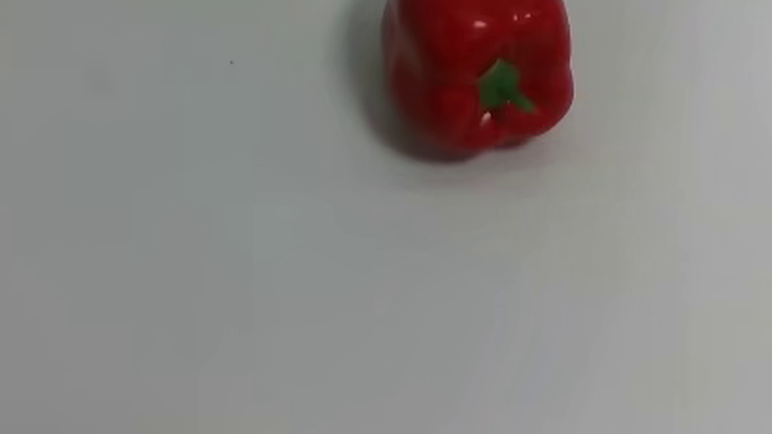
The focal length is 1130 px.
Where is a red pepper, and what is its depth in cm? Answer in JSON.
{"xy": [476, 36], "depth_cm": 41.9}
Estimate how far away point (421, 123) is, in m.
0.44
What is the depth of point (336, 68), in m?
0.48
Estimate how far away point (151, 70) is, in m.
0.48
